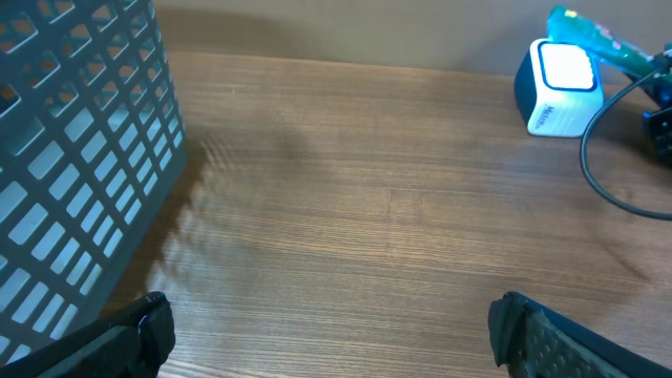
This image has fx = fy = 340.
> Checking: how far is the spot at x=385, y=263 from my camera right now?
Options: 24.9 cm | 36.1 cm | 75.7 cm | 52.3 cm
36.1 cm
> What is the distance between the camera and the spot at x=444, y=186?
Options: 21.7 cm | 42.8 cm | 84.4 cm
42.8 cm
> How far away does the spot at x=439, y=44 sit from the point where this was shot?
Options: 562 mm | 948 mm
562 mm
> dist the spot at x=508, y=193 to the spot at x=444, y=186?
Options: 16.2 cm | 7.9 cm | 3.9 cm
7.9 cm
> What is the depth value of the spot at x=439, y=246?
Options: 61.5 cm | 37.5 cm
37.5 cm
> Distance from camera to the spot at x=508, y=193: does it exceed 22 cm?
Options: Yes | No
Yes
